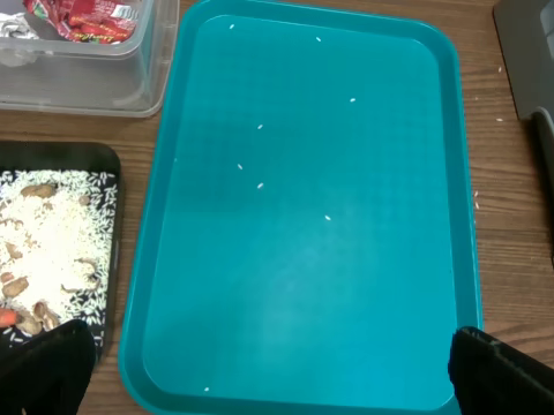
Tell me the distance from the viewpoint to the surface at 293,277. Give it in centimetres. Spell it out.
=> thirty-four centimetres
Tell me the distance from the viewpoint to the surface at 15,221. Give it in centimetres. Spell it out.
=> thirty-one centimetres
Tell me the distance from the viewpoint to the surface at 403,256. Give it in centimetres. Spell it out.
=> thirty-five centimetres
Tell me the distance from the viewpoint to the surface at 111,285. Give it in centimetres. Spell it out.
=> thirty centimetres
